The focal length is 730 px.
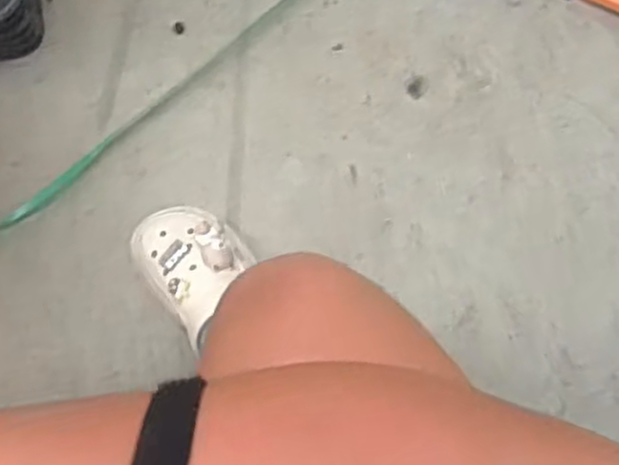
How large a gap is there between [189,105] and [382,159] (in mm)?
255

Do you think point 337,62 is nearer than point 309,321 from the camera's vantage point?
No

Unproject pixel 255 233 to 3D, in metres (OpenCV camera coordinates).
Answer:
(-0.066, 0.000, 0.886)

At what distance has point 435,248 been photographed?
901 millimetres

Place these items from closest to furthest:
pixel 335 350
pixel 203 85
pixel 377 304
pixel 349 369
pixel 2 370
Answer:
pixel 349 369
pixel 335 350
pixel 377 304
pixel 2 370
pixel 203 85

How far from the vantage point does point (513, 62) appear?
97.0cm

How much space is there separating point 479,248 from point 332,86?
27.4 cm

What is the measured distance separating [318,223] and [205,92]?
22.4cm

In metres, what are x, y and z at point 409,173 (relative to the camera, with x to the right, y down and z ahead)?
(0.124, -0.075, 0.919)

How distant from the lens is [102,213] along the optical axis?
0.871m

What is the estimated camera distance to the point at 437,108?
950mm

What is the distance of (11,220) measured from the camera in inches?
33.80

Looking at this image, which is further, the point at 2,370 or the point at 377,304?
the point at 2,370

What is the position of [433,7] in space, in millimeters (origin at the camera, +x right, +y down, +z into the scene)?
(165, -302, 966)

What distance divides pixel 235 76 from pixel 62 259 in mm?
314

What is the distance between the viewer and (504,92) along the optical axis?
960 mm

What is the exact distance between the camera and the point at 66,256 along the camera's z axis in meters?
0.860

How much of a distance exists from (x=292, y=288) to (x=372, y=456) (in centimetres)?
12.4

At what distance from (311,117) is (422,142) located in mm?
144

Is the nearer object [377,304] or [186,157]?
[377,304]

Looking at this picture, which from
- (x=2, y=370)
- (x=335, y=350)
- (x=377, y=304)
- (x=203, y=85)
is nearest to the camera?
(x=335, y=350)

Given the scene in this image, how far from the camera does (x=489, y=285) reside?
2.926 feet

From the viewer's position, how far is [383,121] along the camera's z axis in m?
0.937
